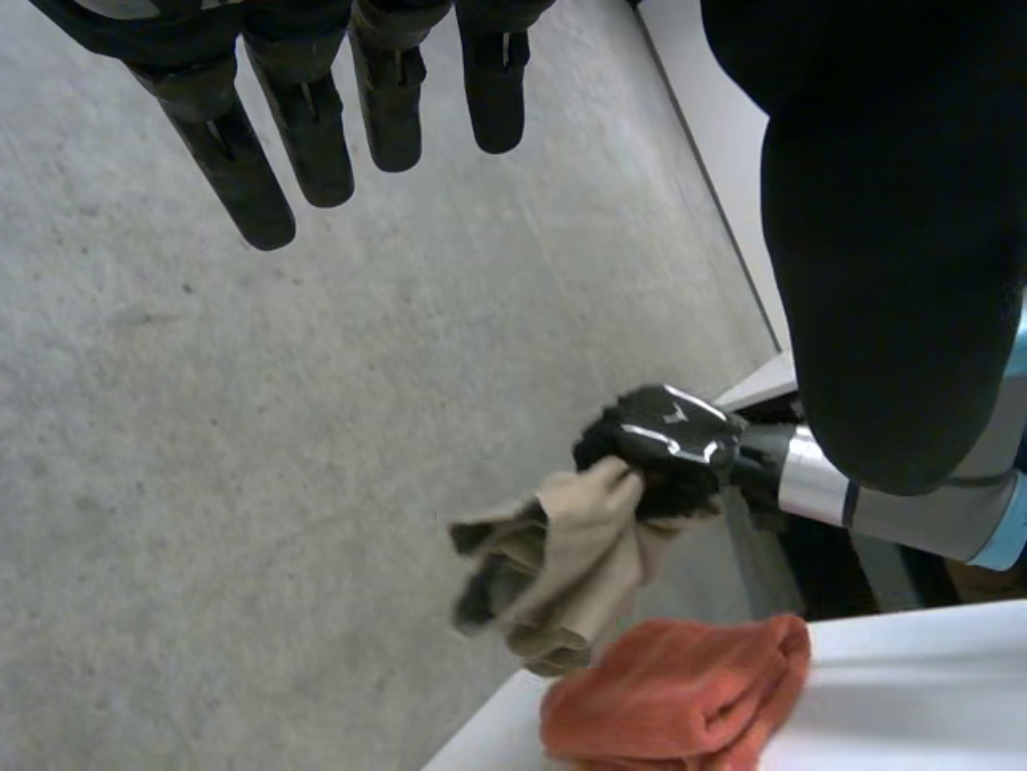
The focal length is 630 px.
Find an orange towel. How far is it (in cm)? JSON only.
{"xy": [682, 694], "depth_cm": 49.6}
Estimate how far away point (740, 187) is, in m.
2.389
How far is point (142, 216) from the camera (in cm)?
67.3
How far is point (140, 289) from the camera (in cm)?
64.4
